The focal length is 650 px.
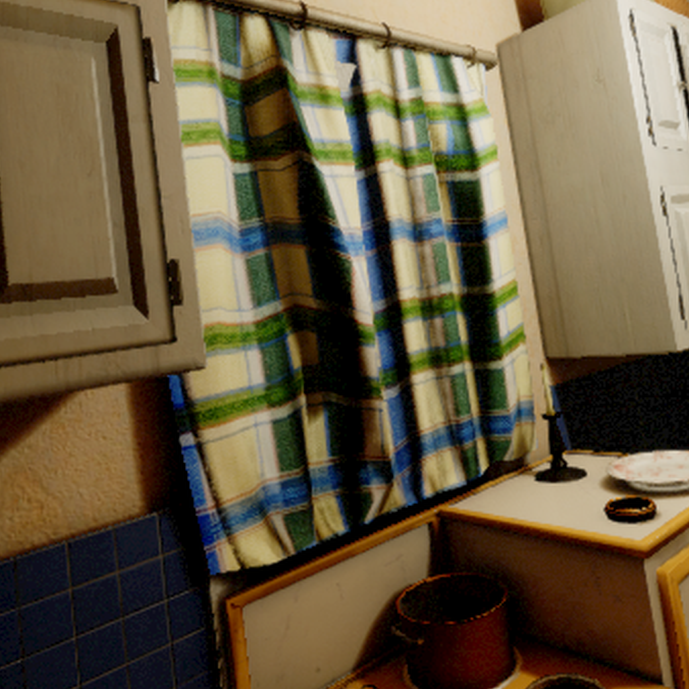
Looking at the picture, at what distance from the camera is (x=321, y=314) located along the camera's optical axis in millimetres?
1555

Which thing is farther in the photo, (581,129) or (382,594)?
(581,129)

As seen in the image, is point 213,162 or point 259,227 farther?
point 259,227

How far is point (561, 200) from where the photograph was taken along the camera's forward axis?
2054 millimetres

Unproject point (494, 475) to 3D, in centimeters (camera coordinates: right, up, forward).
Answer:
(47, -39, 204)

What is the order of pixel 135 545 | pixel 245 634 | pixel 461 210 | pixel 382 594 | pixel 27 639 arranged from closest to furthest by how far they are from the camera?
pixel 27 639, pixel 135 545, pixel 245 634, pixel 382 594, pixel 461 210

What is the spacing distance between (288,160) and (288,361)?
472mm

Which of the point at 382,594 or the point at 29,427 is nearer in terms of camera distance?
the point at 29,427

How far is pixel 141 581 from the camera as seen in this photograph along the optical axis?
137 cm

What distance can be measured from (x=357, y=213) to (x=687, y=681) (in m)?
1.23

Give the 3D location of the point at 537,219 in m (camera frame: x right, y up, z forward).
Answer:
(0.66, 0.43, 2.14)

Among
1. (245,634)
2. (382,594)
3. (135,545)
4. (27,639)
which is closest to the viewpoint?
(27,639)

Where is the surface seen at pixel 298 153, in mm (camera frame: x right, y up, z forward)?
(-104, 450, 1494)

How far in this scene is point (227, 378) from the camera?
1.43m

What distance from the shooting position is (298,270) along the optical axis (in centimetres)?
157

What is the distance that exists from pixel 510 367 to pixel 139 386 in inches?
41.0

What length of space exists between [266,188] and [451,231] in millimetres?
620

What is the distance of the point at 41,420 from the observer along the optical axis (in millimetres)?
1295

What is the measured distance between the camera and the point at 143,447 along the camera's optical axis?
1.40m

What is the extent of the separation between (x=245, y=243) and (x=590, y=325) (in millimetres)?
1157

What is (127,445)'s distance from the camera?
54.5 inches

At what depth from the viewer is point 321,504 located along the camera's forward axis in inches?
63.1

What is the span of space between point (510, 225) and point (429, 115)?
1.67 feet
